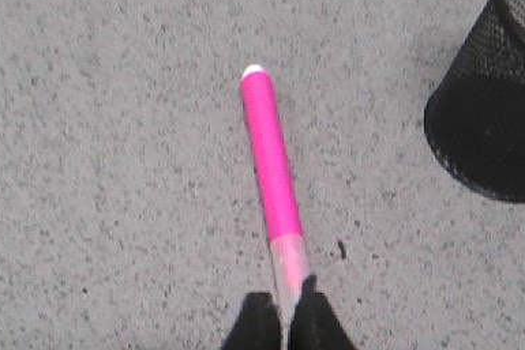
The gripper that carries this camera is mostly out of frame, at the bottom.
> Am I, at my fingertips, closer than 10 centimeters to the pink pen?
No.
